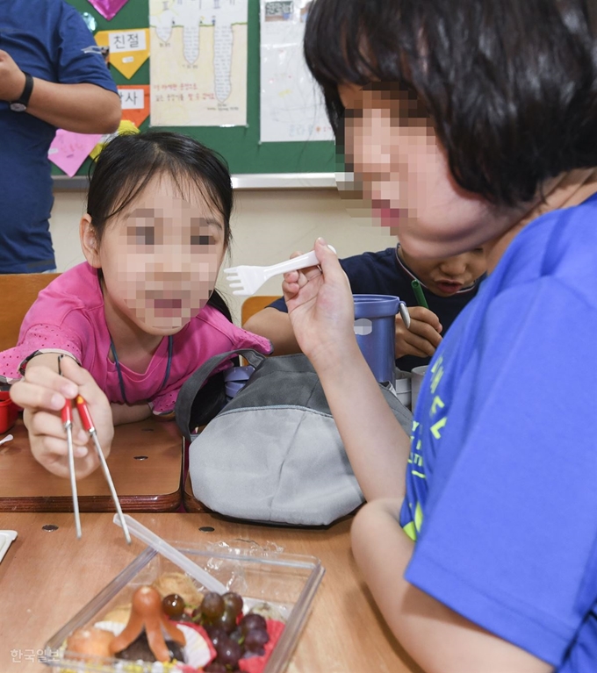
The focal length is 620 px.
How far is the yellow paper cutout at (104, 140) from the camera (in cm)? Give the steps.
Edges: (89, 156), (136, 126)
Real span ≈ 18.2 cm
Span in the image = √((136 − 89)² + (156 − 126)²) = 56 px
Depth = focal length × real span ÷ span in the image = 620 × 18.2 ÷ 56 = 201.5 cm
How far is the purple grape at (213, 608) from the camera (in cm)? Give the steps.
Edges: (212, 591), (212, 622)
Real span ≈ 2.2 cm
Span in the image = 622 − 591 = 31 px
Depth = focal length × real span ÷ span in the image = 620 × 2.2 ÷ 31 = 44.0 cm
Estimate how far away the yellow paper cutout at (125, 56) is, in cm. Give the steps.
Edges: (94, 37), (149, 37)
Real span ≈ 17.8 cm
Span in the image = 149 − 94 = 55 px
Depth = focal length × real span ÷ span in the image = 620 × 17.8 ÷ 55 = 200.7 cm
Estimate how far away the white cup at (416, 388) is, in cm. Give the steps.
Edges: (426, 365), (412, 411)
Real span ≈ 6.8 cm
Span in the image = √((426 − 412)² + (411 − 365)²) = 48 px
Depth = focal length × real span ÷ span in the image = 620 × 6.8 ÷ 48 = 87.8 cm
